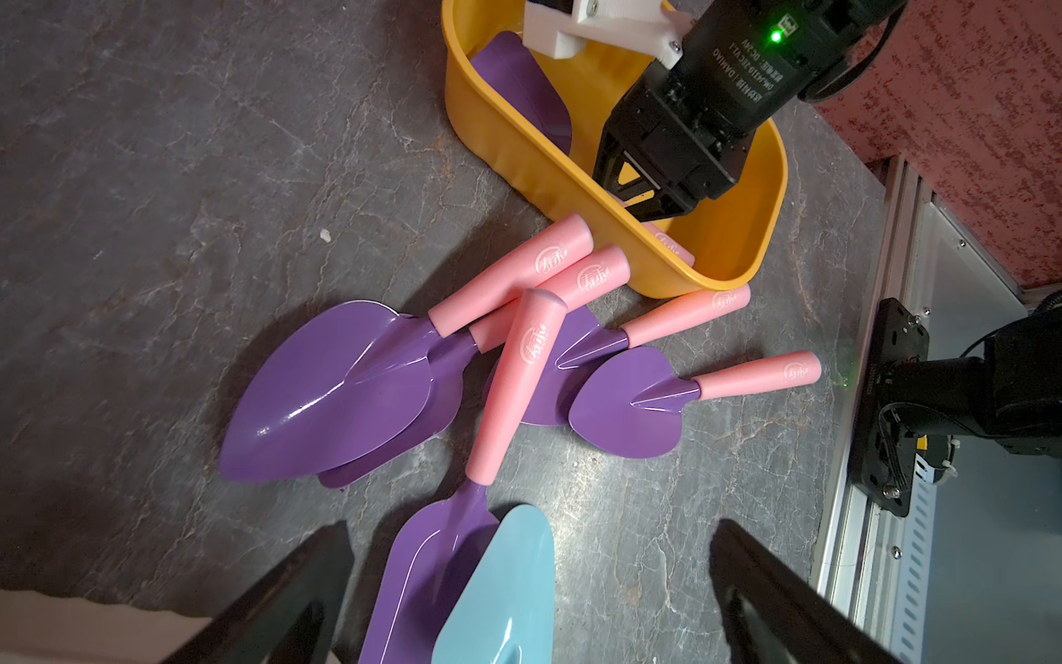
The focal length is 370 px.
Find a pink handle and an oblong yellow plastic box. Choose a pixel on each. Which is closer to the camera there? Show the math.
Pink handle: at (562, 243), depth ≈ 21.2 cm
Oblong yellow plastic box: at (724, 231), depth ≈ 28.9 cm
Compare the depths: 21.2 < 28.9
Closer: pink handle
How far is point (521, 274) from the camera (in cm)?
21.1
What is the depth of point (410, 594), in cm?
19.6
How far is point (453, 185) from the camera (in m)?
0.251
